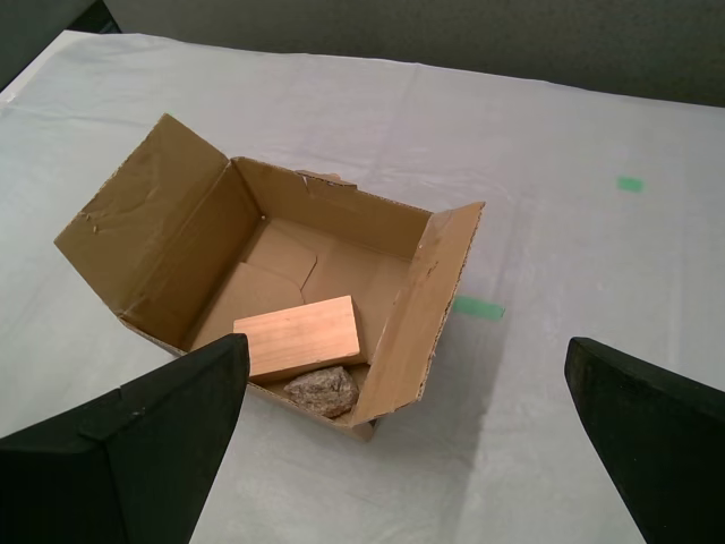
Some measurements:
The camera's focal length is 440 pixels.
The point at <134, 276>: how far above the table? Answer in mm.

Approximately 113 mm

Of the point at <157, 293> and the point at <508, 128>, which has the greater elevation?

The point at <157, 293>

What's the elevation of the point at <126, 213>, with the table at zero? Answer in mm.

Approximately 149 mm

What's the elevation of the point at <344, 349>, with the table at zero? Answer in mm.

Approximately 44 mm

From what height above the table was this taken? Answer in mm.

Approximately 434 mm

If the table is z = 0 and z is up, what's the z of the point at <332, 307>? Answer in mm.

Approximately 47 mm

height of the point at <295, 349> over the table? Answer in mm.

Approximately 43 mm

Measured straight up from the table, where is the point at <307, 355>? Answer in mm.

Approximately 43 mm

